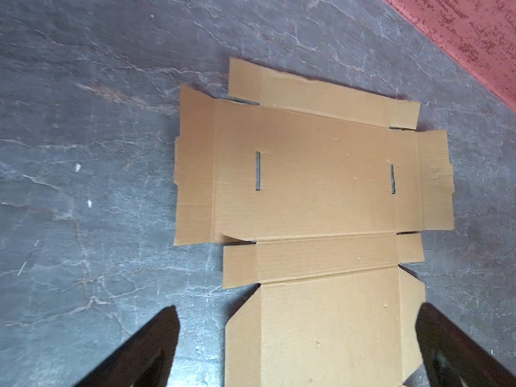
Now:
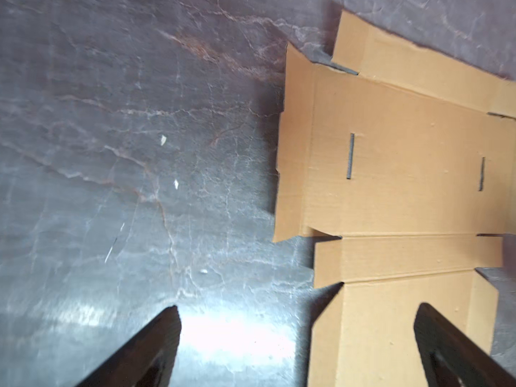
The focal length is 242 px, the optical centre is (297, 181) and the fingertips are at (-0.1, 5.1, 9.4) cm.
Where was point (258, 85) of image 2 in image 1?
[166, 119]
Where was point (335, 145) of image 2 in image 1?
[242, 162]
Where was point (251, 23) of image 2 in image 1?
[157, 73]
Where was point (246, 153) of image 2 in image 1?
[156, 173]
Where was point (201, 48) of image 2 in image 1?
[113, 93]
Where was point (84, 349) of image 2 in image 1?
out of view
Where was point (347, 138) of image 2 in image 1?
[254, 156]
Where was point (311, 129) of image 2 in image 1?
[216, 150]
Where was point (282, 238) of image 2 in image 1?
[186, 242]
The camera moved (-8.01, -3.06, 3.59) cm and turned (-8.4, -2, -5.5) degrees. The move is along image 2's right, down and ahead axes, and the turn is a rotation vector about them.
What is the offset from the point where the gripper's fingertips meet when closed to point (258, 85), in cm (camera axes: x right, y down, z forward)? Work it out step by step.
In image 1: (166, 119)
Lens distortion: small
Corrected for the turn = (166, 119) rotated by (8.4, 2, 5.5) degrees = (179, 68)
Shift in x = 179 - 258 = -79 px
Pixels from centre = 179 - 297 = -118 px
Depth = (focal length * move right - pixels from centre * move ahead) / shift = (242 * (-8.01) - (-118) * 3.59) / (-79) = (-1938.42 - (-423.62)) / (-79) = -1514.8 / (-79) = 19.2 cm
Right of the camera: about -3.1 cm
Down from the camera: about -7.1 cm
Offset = (right, down, depth) - fingertips = (-3.1, -7.1, 19.2) - (-0.1, 5.1, 9.4) = (-3.0, -12.2, 9.8) cm
Is that point where the fingertips would close? no
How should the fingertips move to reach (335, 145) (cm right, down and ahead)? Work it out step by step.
In image 1: (242, 162)
Lens distortion: small
Corrected for the turn = (242, 162) rotated by (8.4, 2, 5.5) degrees = (253, 121)
Shift in x = 253 - 335 = -82 px
Pixels from centre = 253 - 297 = -44 px
Depth = (focal length * move right - pixels from centre * move ahead) / shift = (242 * (-8.01) - (-44) * 3.59) / (-82) = (-1938.42 - (-157.96)) / (-82) = -1780.46 / (-82) = 21.7 cm
Right of the camera: about 3.5 cm
Down from the camera: about -3.0 cm
Offset = (right, down, depth) - fingertips = (3.5, -3.0, 21.7) - (-0.1, 5.1, 9.4) = (3.6, -8.1, 12.3) cm
Is that point where the fingertips would close? no
